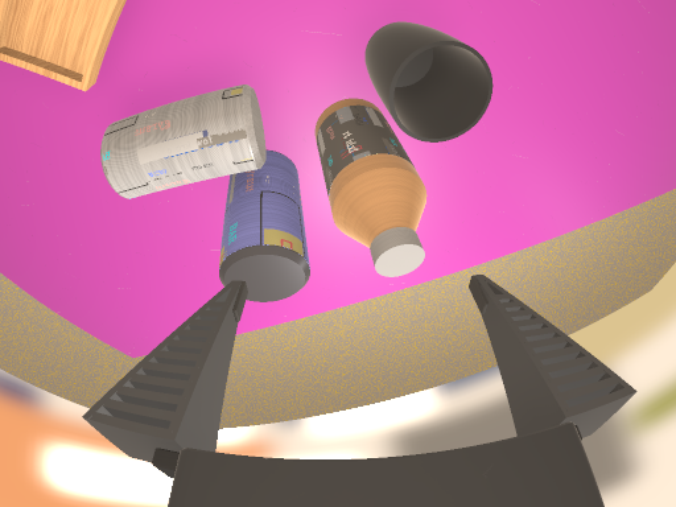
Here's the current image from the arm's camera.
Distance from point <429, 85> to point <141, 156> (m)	0.23 m
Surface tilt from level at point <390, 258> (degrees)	1 deg
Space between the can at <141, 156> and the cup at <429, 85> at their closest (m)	0.08 m
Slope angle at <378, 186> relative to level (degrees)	57 deg
